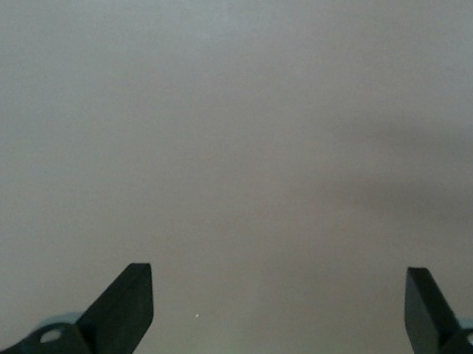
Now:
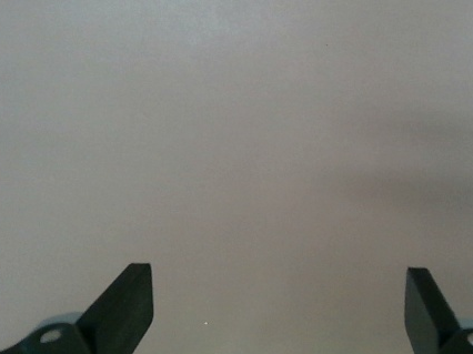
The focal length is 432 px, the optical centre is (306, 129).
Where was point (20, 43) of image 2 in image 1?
[27, 27]
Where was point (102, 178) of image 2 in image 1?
[102, 166]
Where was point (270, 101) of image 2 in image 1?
[274, 99]
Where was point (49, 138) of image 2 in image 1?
[51, 123]
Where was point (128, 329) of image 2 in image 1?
on the gripper
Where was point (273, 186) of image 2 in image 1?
[272, 184]
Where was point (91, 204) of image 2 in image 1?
[89, 192]
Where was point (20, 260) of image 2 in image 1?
[13, 244]
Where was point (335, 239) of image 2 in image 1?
[330, 238]
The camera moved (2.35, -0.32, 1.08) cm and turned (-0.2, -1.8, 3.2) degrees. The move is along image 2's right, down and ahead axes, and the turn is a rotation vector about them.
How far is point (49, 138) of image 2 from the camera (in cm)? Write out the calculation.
In image 1: (51, 123)
Lens distortion: small
Without the rotation = (51, 123) rotated by (0.2, 1.8, -3.2) degrees = (69, 135)
Shift in x = 69 - 49 = 20 px
Pixels from centre = 69 - 306 = -237 px
Depth = (focal length * move right - pixels from centre * move ahead) / shift = (432 * 2.35 - (-237) * 1.08) / 20 = (1015.2 - (-255.96)) / 20 = 1271.16 / 20 = 63.6 cm
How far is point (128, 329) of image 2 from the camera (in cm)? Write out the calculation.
In image 1: it moves with the camera, so can't triangulate
Depth by eye ≈ 13.0 cm
